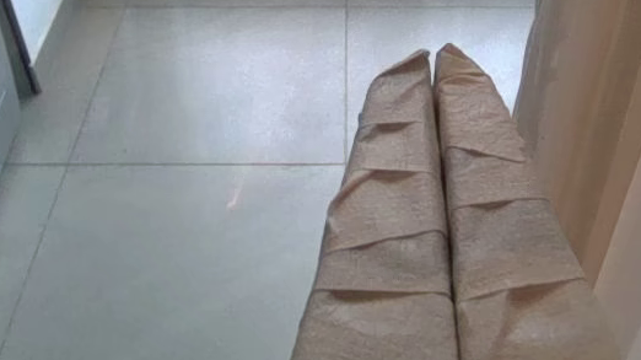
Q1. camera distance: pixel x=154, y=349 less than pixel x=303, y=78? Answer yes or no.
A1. Yes.

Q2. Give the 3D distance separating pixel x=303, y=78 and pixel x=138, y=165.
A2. roughly 1.4 feet

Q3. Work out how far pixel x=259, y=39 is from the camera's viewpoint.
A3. About 6.2 feet.

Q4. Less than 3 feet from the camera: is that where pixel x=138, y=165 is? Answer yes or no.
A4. No.

